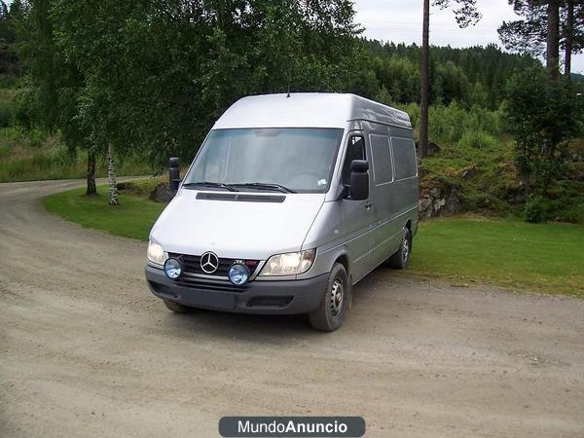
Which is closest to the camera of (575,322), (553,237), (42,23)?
(575,322)

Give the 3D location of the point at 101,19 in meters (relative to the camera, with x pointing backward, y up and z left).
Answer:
(-12.49, 4.49, 4.29)

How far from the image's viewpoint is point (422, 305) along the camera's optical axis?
761cm

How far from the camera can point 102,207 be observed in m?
20.9

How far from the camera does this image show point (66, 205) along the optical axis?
20781mm

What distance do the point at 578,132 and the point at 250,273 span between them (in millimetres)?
15003

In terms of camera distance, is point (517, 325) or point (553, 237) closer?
point (517, 325)

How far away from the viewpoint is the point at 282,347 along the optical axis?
576cm

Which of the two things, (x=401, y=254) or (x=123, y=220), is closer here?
(x=401, y=254)

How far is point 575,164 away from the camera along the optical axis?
2088cm

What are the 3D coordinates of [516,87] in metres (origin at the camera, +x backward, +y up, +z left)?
(-17.12, 4.07, -6.93)

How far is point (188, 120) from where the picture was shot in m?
13.1

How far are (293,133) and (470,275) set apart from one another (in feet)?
14.7

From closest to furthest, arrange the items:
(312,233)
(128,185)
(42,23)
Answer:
(312,233) → (42,23) → (128,185)

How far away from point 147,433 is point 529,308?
5.58 meters

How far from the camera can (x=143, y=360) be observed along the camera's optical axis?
538 centimetres

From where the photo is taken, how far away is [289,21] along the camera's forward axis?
12297 mm

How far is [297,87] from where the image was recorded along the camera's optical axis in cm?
1275

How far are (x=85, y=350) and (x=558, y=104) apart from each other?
1597 centimetres

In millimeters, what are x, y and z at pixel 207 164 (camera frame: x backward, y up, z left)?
(-7113, 706, 1080)

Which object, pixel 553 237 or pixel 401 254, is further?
pixel 553 237

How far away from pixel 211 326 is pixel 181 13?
339 inches

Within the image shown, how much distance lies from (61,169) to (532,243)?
1247 inches
